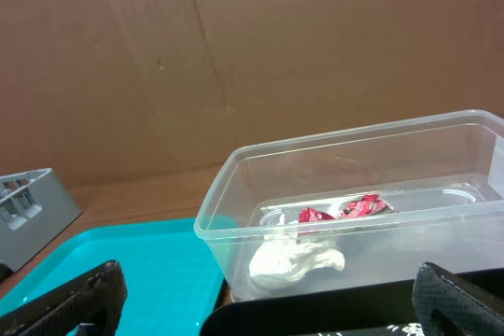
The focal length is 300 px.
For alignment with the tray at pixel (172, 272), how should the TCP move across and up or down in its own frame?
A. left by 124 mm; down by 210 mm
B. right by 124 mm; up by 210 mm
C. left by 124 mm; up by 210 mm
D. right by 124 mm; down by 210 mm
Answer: A
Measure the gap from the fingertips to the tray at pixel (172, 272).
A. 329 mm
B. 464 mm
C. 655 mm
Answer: A
